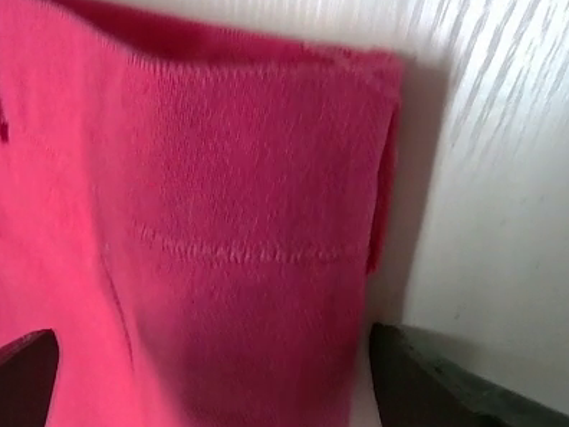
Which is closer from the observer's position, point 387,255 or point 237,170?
point 237,170

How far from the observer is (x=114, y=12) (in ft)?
0.569

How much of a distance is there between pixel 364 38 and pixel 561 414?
0.087 meters

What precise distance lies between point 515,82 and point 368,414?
3.83 inches

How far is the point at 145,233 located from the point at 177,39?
59 millimetres

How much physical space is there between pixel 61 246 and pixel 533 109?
150 millimetres

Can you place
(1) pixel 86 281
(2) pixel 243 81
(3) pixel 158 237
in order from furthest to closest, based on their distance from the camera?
(1) pixel 86 281, (3) pixel 158 237, (2) pixel 243 81

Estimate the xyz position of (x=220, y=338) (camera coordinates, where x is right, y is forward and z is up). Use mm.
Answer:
(-15, 131, -29)

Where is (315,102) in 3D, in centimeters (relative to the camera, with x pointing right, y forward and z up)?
(0.5, 10.7, 2.0)

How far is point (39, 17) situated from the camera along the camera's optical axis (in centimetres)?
14.8

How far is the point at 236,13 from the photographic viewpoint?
15.4 cm

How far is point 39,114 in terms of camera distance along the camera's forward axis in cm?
16.5

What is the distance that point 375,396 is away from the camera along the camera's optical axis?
14.5cm

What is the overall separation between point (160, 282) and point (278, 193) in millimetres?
38

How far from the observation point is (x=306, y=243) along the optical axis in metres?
0.119

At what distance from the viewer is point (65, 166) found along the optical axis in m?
0.167

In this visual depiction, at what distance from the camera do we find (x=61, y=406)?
10.01 inches

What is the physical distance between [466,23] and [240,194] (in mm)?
56

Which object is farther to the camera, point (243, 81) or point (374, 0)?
point (374, 0)

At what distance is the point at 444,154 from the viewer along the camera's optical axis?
12.8 cm

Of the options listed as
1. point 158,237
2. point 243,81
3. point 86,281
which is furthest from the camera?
point 86,281

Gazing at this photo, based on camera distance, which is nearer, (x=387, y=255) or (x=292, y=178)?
(x=292, y=178)

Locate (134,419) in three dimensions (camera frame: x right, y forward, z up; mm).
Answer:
(-59, 214, -81)
